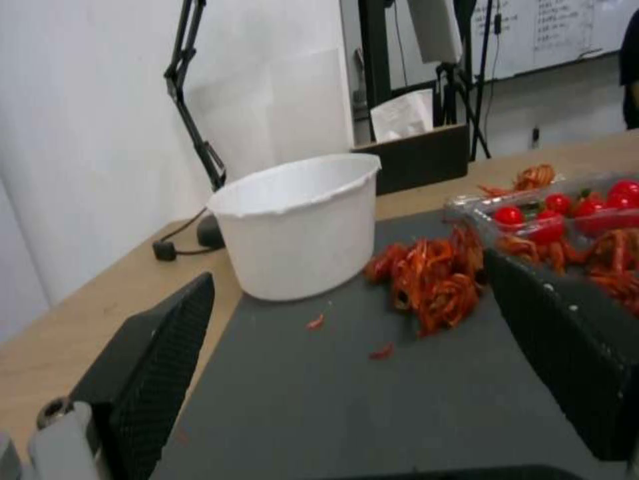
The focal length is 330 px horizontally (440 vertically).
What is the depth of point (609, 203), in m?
0.355
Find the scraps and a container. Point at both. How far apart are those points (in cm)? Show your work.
Scraps: at (432, 279), depth ≈ 31.1 cm
Container: at (566, 207), depth ≈ 37.4 cm
Offset in the image plane ≈ 18.7 cm
Depth offset = 37.4 − 31.1 = 6.3 cm
Distance = √(offset in the image plane² + depth offset²) = √(18.7² + 6.3²) = 19.7 cm
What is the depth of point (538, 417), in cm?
21.1
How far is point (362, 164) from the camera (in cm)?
47.1
